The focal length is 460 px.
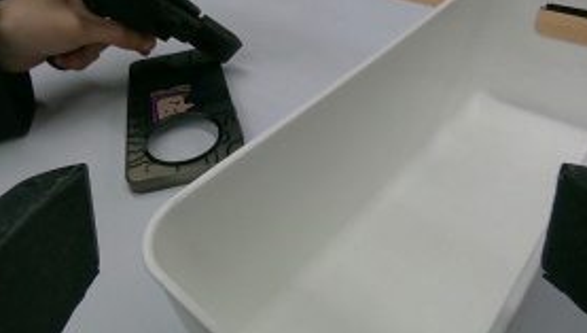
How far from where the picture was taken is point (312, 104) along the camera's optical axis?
18.3 cm

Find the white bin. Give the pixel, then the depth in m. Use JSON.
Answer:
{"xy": [422, 191], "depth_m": 0.269}

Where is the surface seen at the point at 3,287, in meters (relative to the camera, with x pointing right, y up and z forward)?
(-0.039, -0.016, 0.061)

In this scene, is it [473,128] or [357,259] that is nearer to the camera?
[357,259]

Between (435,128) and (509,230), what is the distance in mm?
80

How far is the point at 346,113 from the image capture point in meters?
0.206

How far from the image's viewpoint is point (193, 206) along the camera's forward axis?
154mm

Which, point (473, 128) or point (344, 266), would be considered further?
point (473, 128)

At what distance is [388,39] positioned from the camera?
41.5 cm

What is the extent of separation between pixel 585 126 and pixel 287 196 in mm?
214

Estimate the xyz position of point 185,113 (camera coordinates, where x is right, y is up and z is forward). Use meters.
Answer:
(-0.079, 0.039, 0.335)

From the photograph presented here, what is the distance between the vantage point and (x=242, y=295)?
0.200 metres

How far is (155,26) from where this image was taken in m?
0.332

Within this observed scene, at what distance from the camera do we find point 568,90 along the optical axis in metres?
0.293

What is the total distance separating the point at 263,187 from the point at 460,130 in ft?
0.583

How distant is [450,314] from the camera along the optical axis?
8.35 inches

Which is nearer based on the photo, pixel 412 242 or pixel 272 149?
pixel 272 149

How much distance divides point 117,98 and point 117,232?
0.150 meters
